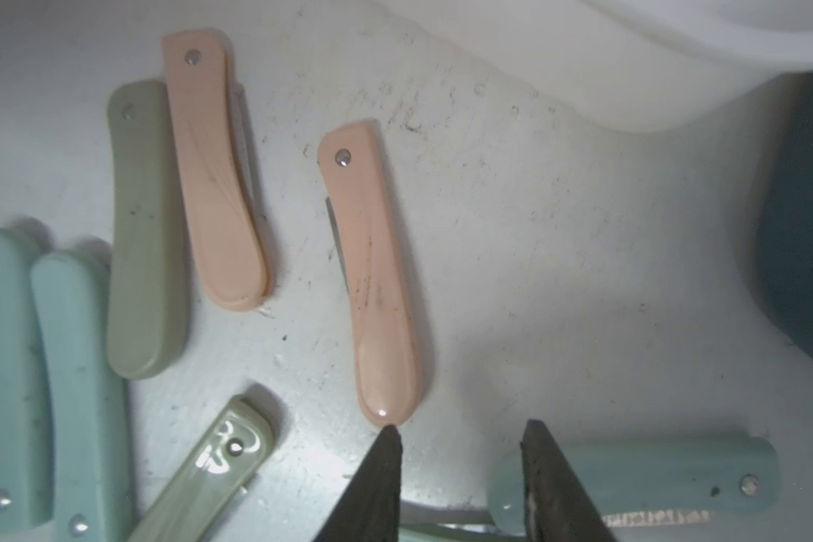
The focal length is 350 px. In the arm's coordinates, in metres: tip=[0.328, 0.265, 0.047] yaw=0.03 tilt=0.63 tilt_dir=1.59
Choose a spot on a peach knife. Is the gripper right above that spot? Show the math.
Peach knife: at (373, 276)
Spot straight below the gripper: (438, 405)
Error right in the image ≈ -0.024 m
Error up in the image ≈ 0.043 m
Image right, in the arm's axes = (cos(yaw), sin(yaw)) = (cos(0.03), sin(0.03)) = (1.000, 0.030)
Image up, in the arm's axes = (-sin(yaw), cos(yaw)) = (-0.030, 1.000)
Move = error right × image right + error up × image up = -0.024 × (1.000, 0.030) + 0.043 × (-0.030, 1.000) = (-0.025, 0.042) m
Goal = tip + move = (0.328, 0.265) + (-0.025, 0.042) = (0.303, 0.307) m
Distance to move = √((-0.025)² + 0.042²) = 0.049 m
Lined up (within 0.02 m)? 0.049 ≥ 0.02, so no
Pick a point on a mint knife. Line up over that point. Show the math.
Mint knife: at (635, 478)
Spot straight below the gripper: (438, 405)
Error right in the image ≈ 0.067 m
Error up in the image ≈ -0.020 m
Image right, in the arm's axes = (cos(yaw), sin(yaw)) = (cos(0.03), sin(0.03)) = (1.000, 0.030)
Image up, in the arm's axes = (-sin(yaw), cos(yaw)) = (-0.030, 1.000)
Move = error right × image right + error up × image up = 0.067 × (1.000, 0.030) + (-0.020) × (-0.030, 1.000) = (0.068, -0.018) m
Goal = tip + move = (0.328, 0.265) + (0.068, -0.018) = (0.396, 0.247) m
Distance to move = √(0.068² + (-0.018)²) = 0.070 m
Already lined up (within 0.02 m)? 0.070 ≥ 0.02, so no
